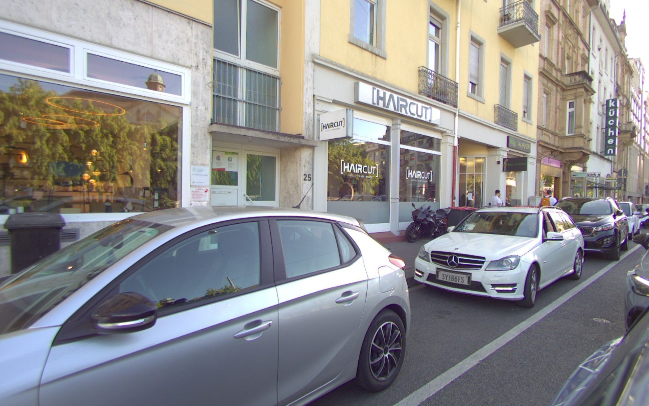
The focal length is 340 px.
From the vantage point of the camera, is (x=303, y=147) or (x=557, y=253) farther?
(x=303, y=147)

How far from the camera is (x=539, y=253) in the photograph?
5.10 m

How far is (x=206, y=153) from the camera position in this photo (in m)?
6.23

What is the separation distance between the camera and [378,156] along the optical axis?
10205mm

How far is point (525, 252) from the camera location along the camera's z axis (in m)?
4.85

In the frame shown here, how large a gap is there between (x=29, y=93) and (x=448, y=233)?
9535 mm

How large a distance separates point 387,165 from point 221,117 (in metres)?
5.25

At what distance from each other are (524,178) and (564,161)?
5.92 metres

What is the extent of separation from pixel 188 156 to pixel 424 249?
14.7 ft

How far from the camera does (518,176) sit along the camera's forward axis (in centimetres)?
1791

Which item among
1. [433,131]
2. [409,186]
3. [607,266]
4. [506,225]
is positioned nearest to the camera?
[506,225]

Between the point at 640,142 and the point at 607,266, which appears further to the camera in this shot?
the point at 640,142

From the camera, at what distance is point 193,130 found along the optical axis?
606cm

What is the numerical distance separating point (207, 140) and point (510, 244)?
5926mm

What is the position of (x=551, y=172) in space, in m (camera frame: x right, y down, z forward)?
(13.41, -1.50, 19.48)

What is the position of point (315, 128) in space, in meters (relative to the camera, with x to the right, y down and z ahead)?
(-0.10, -1.63, 7.99)

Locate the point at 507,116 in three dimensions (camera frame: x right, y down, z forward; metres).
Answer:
(8.38, -3.56, 15.03)

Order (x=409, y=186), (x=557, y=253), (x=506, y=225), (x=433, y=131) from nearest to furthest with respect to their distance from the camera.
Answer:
(x=557, y=253)
(x=506, y=225)
(x=433, y=131)
(x=409, y=186)

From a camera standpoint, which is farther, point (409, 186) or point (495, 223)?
point (409, 186)

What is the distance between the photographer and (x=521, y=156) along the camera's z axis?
14.9m

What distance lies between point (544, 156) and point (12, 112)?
79.1ft

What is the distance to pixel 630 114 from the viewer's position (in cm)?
3960

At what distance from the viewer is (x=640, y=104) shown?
1780 inches
